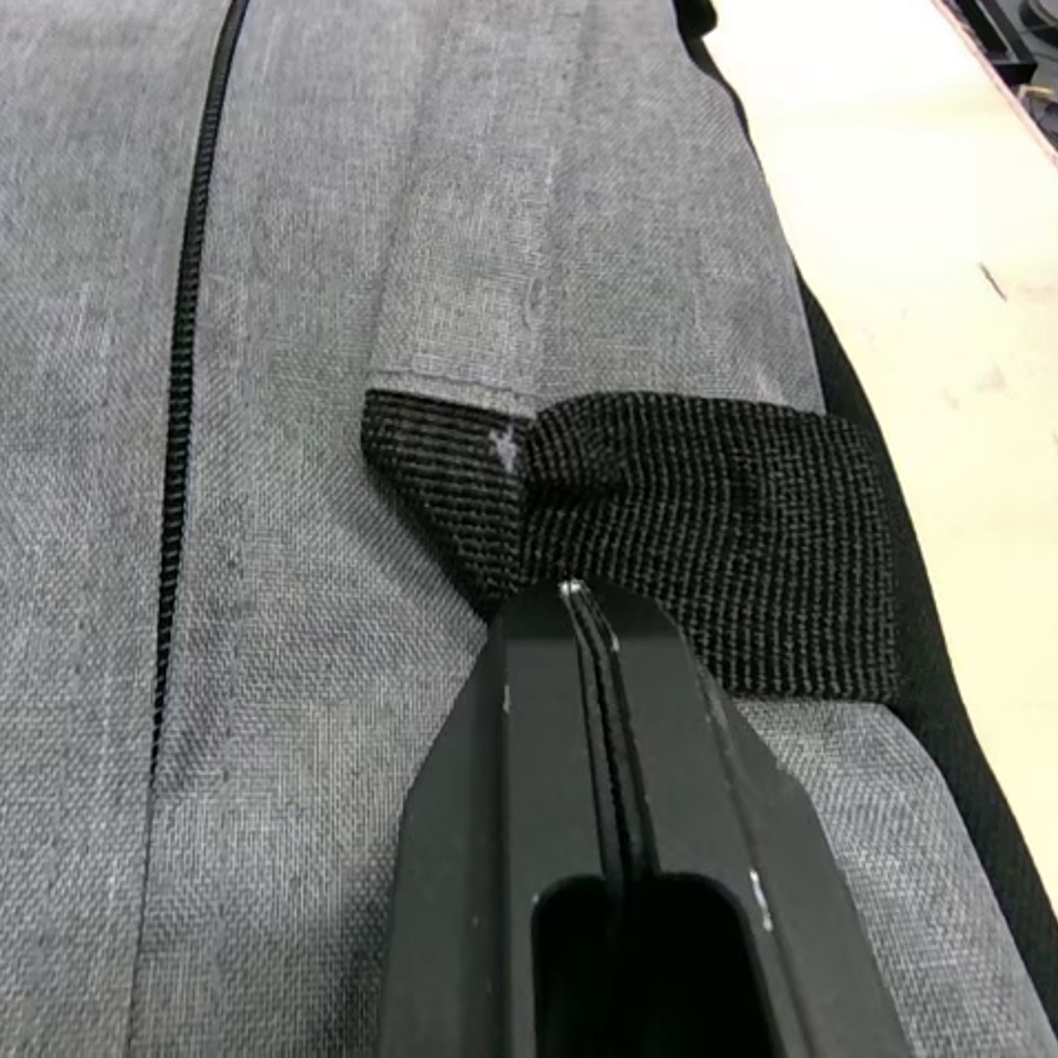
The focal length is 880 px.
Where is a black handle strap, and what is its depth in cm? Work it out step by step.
Pixel: (727, 541)
Opposite edges: (419, 521), (889, 561)
Size in pixels = √((889 − 419)² + (561 − 521)²) = 472 px
Real size ≈ 5.7 cm
Depth = focal length × real size / size in pixels = 880 × 5.7 / 472 = 10.6 cm
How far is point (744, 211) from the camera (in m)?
0.136
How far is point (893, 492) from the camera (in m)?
0.114
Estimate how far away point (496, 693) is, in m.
0.072
